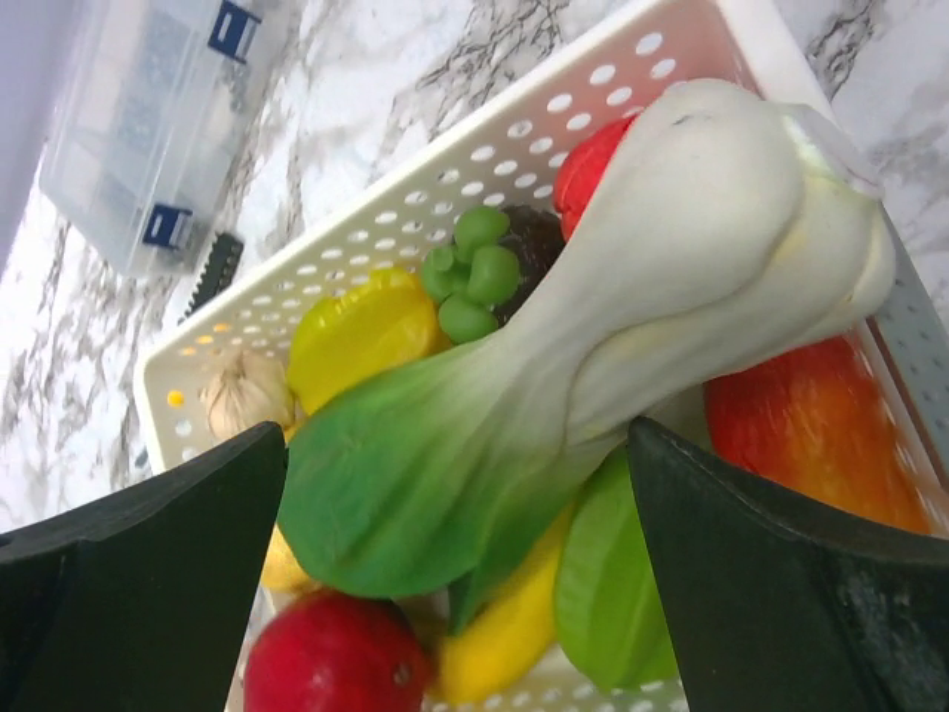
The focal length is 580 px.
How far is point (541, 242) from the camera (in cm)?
21.6
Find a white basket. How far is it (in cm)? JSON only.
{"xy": [501, 155], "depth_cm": 19.6}
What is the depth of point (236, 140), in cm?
35.7
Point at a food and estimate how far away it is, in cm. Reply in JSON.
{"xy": [334, 651], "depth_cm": 22.3}
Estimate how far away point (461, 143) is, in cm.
18.5
